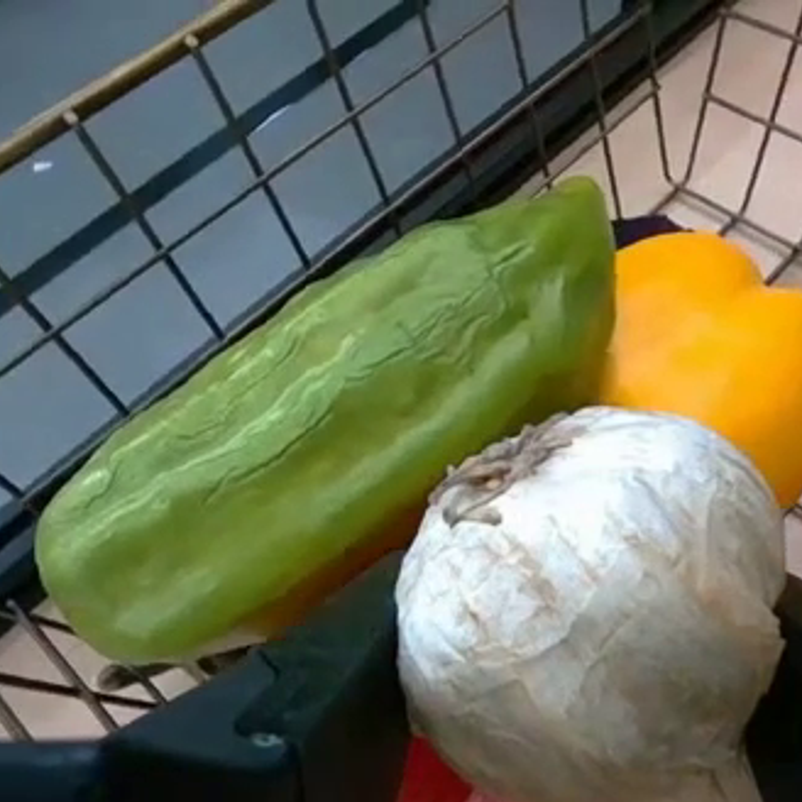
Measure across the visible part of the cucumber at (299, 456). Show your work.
Physical span ≈ 12.5 cm
Edge pixels: (74, 624), (607, 228)
Span in the image = sqrt((607 - 74)^2 + (624 - 228)^2) = 664 px
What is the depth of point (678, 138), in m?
0.33
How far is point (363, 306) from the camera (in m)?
0.14
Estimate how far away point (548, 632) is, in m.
0.07
